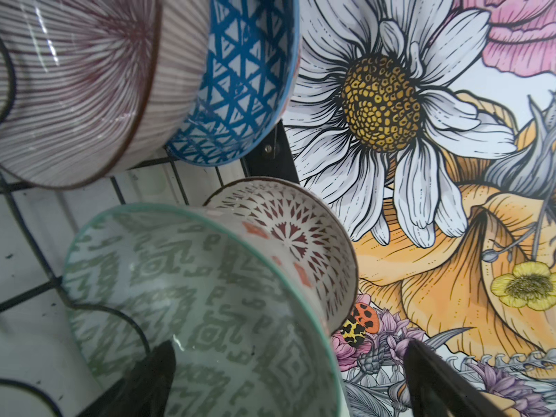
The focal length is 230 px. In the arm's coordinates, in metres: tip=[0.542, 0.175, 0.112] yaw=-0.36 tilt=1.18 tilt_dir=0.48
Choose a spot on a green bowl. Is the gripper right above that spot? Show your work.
Green bowl: at (198, 295)
Going straight down, the gripper lands at: (173, 338)
Gap right in the image ≈ 0.005 m
Gap up in the image ≈ 0.022 m
Image right, in the arm's axes = (cos(yaw), sin(yaw)) = (cos(-0.36), sin(-0.36)) = (0.936, -0.352)
Image up, in the arm's axes = (-sin(yaw), cos(yaw)) = (0.352, 0.936)
Move = gap right * image right + gap up * image up = 0.005 * (0.936, -0.352) + 0.022 * (0.352, 0.936) = (0.012, 0.019) m
Goal = tip + move = (0.542, 0.175) + (0.012, 0.019) = (0.554, 0.194) m
Distance to move = sqrt(0.012^2 + 0.019^2) = 0.022 m
Lined up (within 0.02 m)? 0.022 >= 0.02, so no
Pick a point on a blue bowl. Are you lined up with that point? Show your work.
Blue bowl: at (245, 82)
Going straight down, the gripper lands at: (173, 338)
Gap right in the image ≈ 0.004 m
Gap up in the image ≈ 0.152 m
Image right, in the arm's axes = (cos(yaw), sin(yaw)) = (cos(-0.36), sin(-0.36)) = (0.936, -0.352)
Image up, in the arm's axes = (-sin(yaw), cos(yaw)) = (0.352, 0.936)
Move = gap right * image right + gap up * image up = 0.004 * (0.936, -0.352) + 0.152 * (0.352, 0.936) = (0.057, 0.141) m
Goal = tip + move = (0.542, 0.175) + (0.057, 0.141) = (0.599, 0.316) m
Distance to move = sqrt(0.057^2 + 0.141^2) = 0.152 m
Lined up (within 0.02 m)? 0.152 >= 0.02, so no
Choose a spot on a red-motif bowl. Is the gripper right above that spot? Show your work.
Red-motif bowl: at (289, 231)
Going straight down, the gripper lands at: (173, 338)
Gap right in the image ≈ 0.064 m
Gap up in the image ≈ 0.067 m
Image right, in the arm's axes = (cos(yaw), sin(yaw)) = (cos(-0.36), sin(-0.36)) = (0.936, -0.352)
Image up, in the arm's axes = (-sin(yaw), cos(yaw)) = (0.352, 0.936)
Move = gap right * image right + gap up * image up = 0.064 * (0.936, -0.352) + 0.067 * (0.352, 0.936) = (0.083, 0.040) m
Goal = tip + move = (0.542, 0.175) + (0.083, 0.040) = (0.625, 0.215) m
Distance to move = sqrt(0.083^2 + 0.040^2) = 0.092 m
Lined up (within 0.02 m)? 0.092 >= 0.02, so no
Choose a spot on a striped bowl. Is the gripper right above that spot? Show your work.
Striped bowl: at (65, 90)
Going straight down, the gripper lands at: (173, 338)
Gap right in the image ≈ -0.070 m
Gap up in the image ≈ 0.103 m
Image right, in the arm's axes = (cos(yaw), sin(yaw)) = (cos(-0.36), sin(-0.36)) = (0.936, -0.352)
Image up, in the arm's axes = (-sin(yaw), cos(yaw)) = (0.352, 0.936)
Move = gap right * image right + gap up * image up = -0.070 * (0.936, -0.352) + 0.103 * (0.352, 0.936) = (-0.029, 0.121) m
Goal = tip + move = (0.542, 0.175) + (-0.029, 0.121) = (0.513, 0.296) m
Distance to move = sqrt((-0.029)^2 + 0.121^2) = 0.124 m
Lined up (within 0.02 m)? 0.124 >= 0.02, so no
